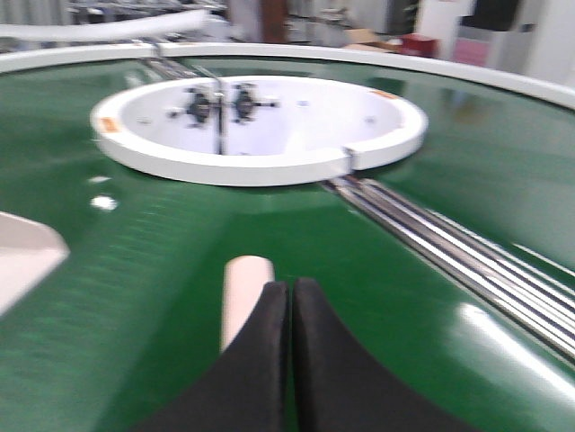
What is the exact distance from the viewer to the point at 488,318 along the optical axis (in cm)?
43.0

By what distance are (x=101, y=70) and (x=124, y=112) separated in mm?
513

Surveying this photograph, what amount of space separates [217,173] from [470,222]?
358 millimetres

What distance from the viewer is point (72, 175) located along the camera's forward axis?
667mm

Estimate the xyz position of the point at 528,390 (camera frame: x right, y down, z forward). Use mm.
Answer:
(189, 150, 355)

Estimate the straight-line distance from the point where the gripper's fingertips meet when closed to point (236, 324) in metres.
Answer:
0.223

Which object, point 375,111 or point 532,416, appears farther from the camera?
point 375,111

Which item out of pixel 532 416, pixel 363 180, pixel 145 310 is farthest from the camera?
pixel 363 180

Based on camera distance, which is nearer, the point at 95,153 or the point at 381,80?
the point at 95,153

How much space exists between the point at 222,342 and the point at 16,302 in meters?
0.205

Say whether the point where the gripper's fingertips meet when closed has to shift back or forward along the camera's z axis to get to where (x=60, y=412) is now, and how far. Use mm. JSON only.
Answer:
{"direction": "forward", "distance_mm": 203}

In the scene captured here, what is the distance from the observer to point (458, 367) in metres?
0.374

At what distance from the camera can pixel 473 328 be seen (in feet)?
1.367

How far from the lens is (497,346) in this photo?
1.299ft

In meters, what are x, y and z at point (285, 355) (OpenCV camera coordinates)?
(-0.001, 0.035, 0.102)

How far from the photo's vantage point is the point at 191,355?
375mm

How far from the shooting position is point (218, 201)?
0.618m

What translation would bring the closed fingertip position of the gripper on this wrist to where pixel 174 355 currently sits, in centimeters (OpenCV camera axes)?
(-9.7, 10.1, 25.5)

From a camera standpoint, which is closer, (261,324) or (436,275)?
(261,324)

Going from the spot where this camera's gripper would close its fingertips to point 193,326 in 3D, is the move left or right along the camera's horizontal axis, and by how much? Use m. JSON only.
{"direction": "left", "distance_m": 0.088}

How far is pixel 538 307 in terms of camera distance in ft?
1.465

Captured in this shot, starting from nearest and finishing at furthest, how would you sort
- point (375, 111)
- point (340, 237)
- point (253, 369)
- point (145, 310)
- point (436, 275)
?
point (253, 369) → point (145, 310) → point (436, 275) → point (340, 237) → point (375, 111)

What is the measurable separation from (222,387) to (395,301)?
0.399 metres

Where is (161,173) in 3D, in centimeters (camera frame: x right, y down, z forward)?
(-19.3, -4.2, 66.6)

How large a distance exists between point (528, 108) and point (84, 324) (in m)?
1.151

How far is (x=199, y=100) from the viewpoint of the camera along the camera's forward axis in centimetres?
106.4

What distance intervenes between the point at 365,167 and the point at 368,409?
676 mm
